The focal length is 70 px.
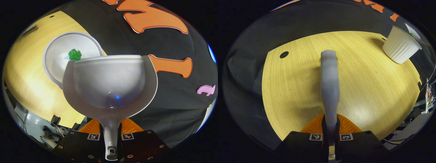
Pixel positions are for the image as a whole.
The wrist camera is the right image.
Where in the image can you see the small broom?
(330, 85)

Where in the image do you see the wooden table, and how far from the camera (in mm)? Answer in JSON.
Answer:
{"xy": [367, 90], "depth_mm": 186}

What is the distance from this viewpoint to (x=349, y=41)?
29.2 centimetres

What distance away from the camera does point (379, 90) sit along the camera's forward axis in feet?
0.603

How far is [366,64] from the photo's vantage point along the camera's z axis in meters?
0.228

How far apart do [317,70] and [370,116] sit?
224 millimetres

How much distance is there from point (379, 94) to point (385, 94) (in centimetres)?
3.2

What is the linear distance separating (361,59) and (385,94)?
0.550ft

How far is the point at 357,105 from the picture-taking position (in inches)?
6.71

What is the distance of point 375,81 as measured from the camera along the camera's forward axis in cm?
19.8

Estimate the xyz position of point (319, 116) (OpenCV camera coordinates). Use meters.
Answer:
(-0.016, 0.074, 0.119)

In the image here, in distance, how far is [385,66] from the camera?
0.226 m

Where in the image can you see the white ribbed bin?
(400,48)

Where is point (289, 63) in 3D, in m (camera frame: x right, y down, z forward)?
(-0.141, -0.076, 0.239)

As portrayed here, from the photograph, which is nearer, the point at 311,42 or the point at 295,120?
the point at 295,120

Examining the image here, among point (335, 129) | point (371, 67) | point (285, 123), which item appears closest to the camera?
point (335, 129)

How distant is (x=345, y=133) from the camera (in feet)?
0.233

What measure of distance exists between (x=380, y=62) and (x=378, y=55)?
0.176 ft

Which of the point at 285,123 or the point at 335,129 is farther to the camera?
the point at 285,123

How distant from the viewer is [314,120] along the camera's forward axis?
10.6cm
